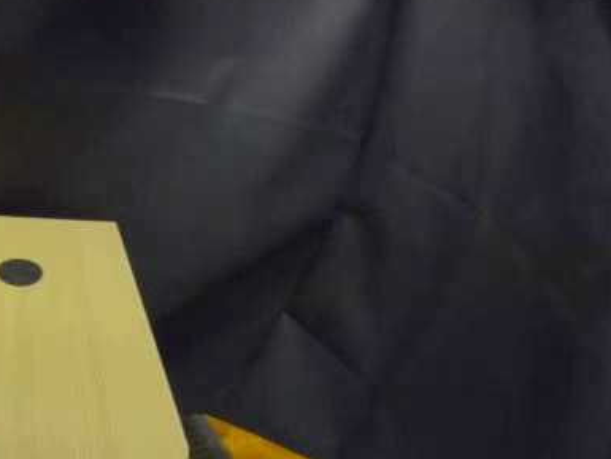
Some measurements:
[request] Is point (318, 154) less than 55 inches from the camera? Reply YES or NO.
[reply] YES
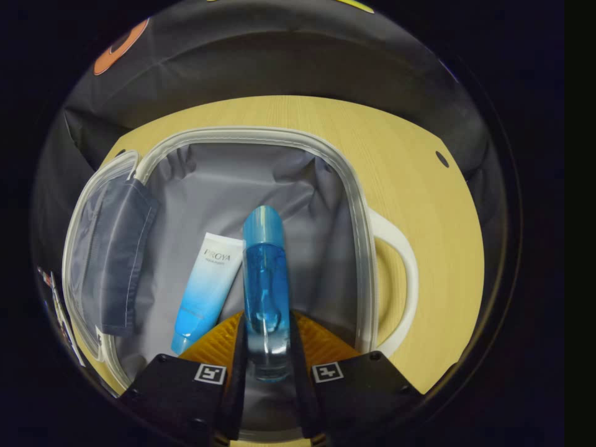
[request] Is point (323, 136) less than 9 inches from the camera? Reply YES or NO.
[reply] NO
